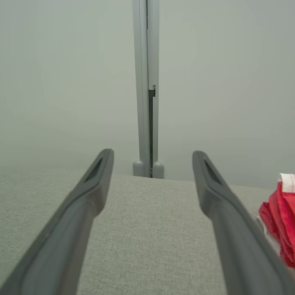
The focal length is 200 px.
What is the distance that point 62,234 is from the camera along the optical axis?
0.209ft

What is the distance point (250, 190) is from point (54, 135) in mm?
654

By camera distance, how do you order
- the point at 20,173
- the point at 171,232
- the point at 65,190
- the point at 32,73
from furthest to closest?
the point at 32,73, the point at 20,173, the point at 65,190, the point at 171,232

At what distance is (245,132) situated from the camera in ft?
1.900

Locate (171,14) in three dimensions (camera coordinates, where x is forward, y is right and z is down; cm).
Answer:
(49.6, 6.0, -34.0)

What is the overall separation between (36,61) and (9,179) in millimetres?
404

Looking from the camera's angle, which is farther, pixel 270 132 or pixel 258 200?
pixel 270 132

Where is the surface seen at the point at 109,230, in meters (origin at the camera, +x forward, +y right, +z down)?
(0.277, -0.052, 0.114)

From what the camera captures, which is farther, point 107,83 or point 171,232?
point 107,83

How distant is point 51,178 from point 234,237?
16.49 inches

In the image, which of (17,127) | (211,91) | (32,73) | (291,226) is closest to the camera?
(291,226)

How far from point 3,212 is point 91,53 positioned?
1.528 ft

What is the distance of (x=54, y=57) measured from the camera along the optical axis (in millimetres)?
610

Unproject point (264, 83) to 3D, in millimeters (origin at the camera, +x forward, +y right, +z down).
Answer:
(515, 312, -171)

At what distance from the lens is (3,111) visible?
73.8 cm

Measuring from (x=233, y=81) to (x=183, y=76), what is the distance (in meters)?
0.136

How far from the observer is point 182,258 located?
0.238 meters

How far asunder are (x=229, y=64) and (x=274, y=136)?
0.247 metres

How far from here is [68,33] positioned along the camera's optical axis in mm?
571

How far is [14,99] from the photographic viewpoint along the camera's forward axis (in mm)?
704

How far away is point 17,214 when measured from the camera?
30.7 cm

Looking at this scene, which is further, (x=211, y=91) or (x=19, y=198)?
(x=211, y=91)

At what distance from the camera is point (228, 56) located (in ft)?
1.662
